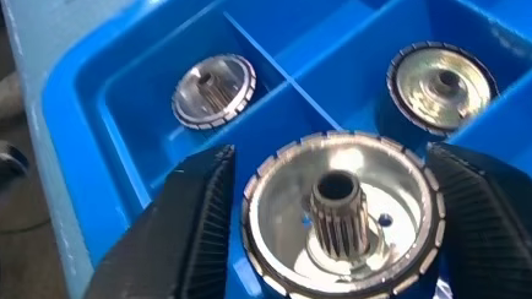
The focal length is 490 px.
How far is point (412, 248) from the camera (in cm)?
8.5
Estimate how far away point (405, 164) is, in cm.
9.5
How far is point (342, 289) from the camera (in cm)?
8.3
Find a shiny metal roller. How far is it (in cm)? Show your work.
Position in the image: (343, 218)
Edges: (242, 232), (438, 248)
Size in pixels = sqrt((438 - 242)^2 + (248 - 232)^2) = 197 px
True size ≈ 3.7 cm
Depth = focal length * true size / size in pixels = 490 * 3.7 / 197 = 9.2 cm
